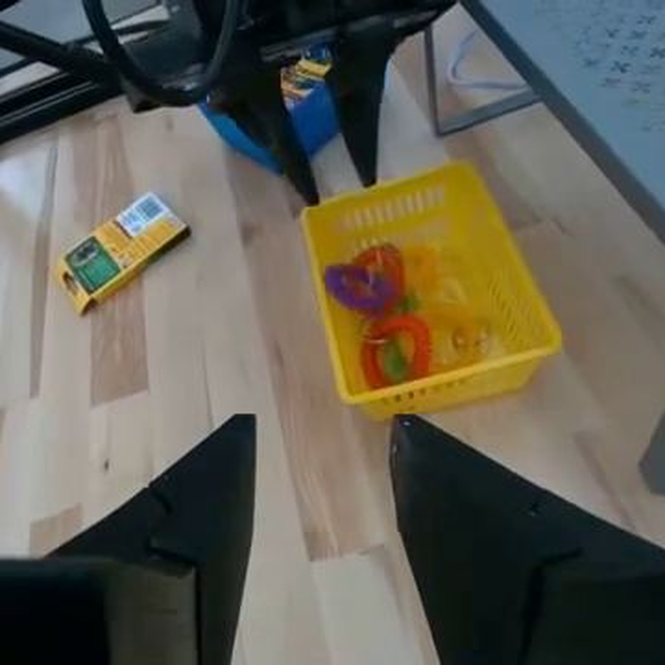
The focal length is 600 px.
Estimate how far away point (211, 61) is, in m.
0.278
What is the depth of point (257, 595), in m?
0.325
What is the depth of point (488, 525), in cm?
6.7
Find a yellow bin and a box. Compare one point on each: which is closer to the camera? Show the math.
Yellow bin: pixel (433, 209), depth ≈ 40.0 cm
Box: pixel (132, 239), depth ≈ 50.8 cm
Comparison: 40.0 < 50.8
Answer: yellow bin
